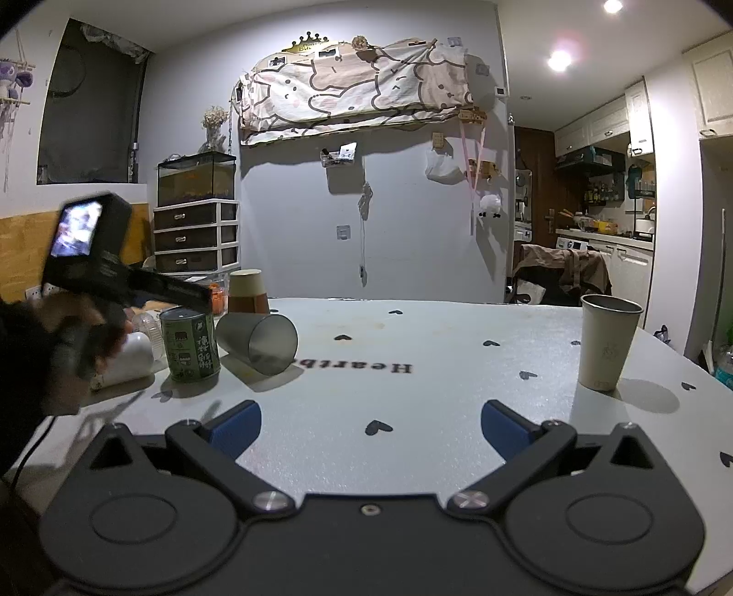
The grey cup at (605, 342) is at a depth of 321 mm.
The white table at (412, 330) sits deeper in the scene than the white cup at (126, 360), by 227 mm.
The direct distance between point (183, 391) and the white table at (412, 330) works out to 368 mm.
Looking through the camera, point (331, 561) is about 42 mm away.
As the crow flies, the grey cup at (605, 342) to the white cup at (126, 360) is 572 mm.
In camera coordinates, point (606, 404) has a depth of 310 mm.
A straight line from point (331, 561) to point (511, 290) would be 1398 mm long.
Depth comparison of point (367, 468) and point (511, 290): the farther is point (511, 290).
